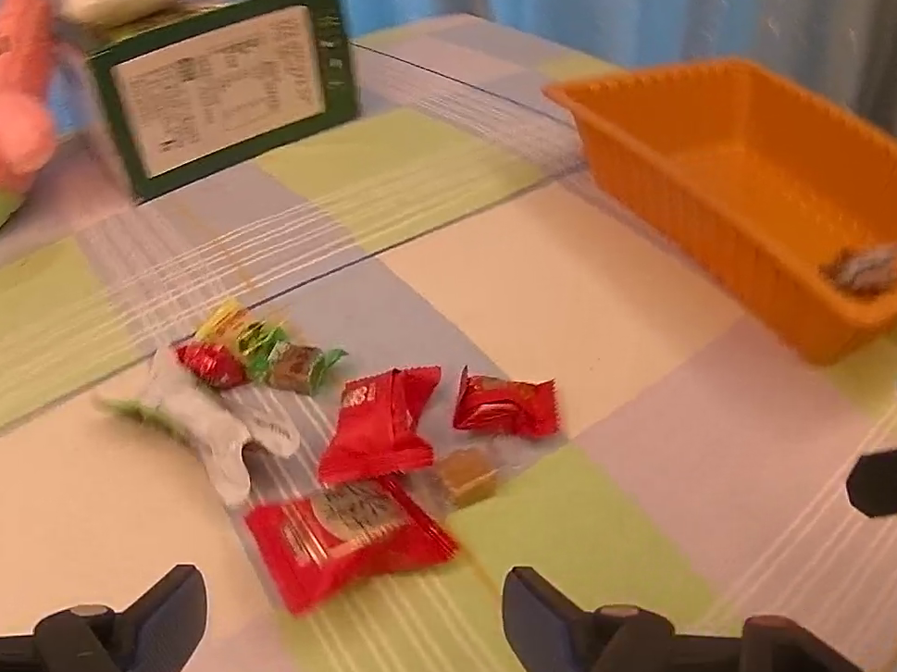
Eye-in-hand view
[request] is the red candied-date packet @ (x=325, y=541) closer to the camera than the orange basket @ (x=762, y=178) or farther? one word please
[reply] closer
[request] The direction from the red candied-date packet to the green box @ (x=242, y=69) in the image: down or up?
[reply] up
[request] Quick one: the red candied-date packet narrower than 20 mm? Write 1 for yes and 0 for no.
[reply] 0
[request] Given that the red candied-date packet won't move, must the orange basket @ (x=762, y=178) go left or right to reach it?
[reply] left
